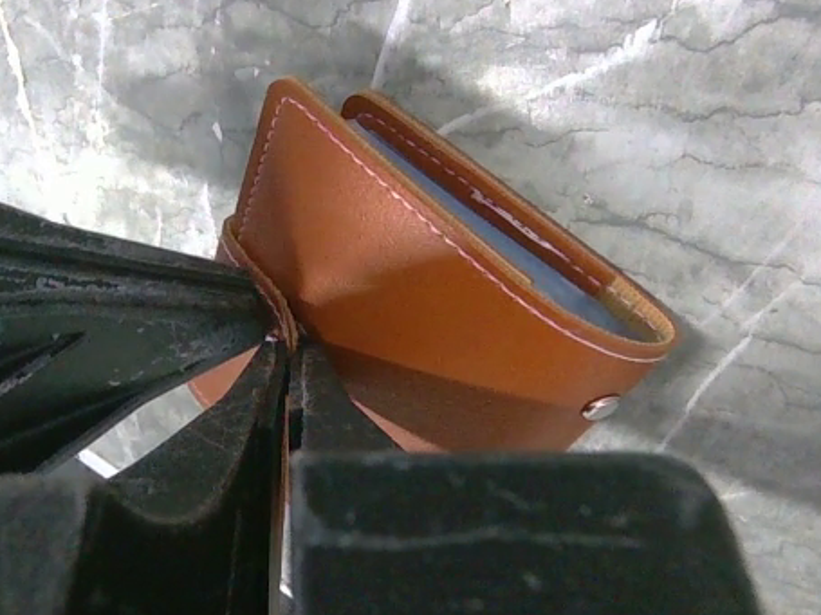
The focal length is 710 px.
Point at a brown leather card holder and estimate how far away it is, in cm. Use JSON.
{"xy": [473, 325], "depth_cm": 11.7}
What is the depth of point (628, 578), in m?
0.030
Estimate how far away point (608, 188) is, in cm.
11.3
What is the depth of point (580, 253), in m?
0.117
